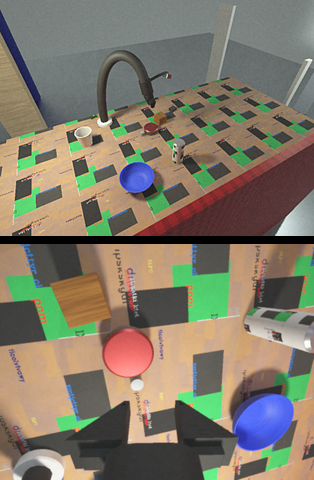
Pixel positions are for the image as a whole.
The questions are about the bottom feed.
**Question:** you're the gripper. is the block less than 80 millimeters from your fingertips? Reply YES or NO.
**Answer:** NO.

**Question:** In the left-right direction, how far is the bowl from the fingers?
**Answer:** Right 278 millimeters.

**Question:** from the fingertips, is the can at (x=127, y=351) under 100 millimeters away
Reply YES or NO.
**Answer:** NO.

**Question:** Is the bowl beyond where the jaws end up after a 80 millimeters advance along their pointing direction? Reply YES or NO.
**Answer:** YES.

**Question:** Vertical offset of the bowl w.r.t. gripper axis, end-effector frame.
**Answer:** Down 251 millimeters.

